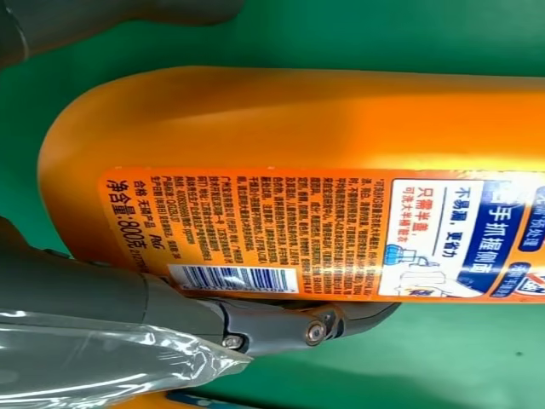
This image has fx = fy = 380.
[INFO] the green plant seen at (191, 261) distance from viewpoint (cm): green plant not found
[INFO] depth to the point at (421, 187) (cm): 9.4
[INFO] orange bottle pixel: (350, 127)
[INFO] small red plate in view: N
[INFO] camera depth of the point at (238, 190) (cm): 9.8
